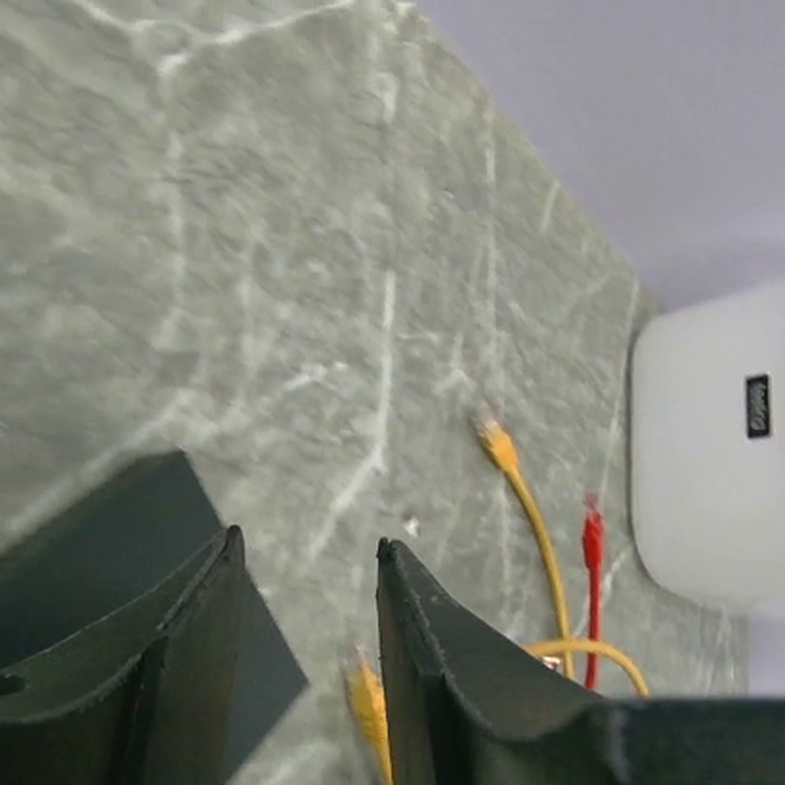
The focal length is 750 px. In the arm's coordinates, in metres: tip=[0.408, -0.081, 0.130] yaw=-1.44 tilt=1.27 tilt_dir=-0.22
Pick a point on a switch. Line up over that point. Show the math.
Switch: at (106, 562)
Spot straight below the gripper: (77, 573)
Error right in the picture ≈ 0.009 m
Error up in the picture ≈ 0.004 m
Picture right, in the arm's axes = (cos(yaw), sin(yaw)) = (cos(-1.44), sin(-1.44)) = (0.130, -0.991)
Picture up, in the arm's axes = (-sin(yaw), cos(yaw)) = (0.991, 0.130)
Move = error right × picture right + error up × picture up = 0.009 × (0.130, -0.991) + 0.004 × (0.991, 0.130) = (0.005, -0.008) m
Target = tip + move = (0.408, -0.081) + (0.005, -0.008) = (0.413, -0.089) m
Length of the move = √(0.005² + (-0.008)²) = 0.009 m
Already lined up (within 0.02 m)? 0.009 < 0.02, so yes
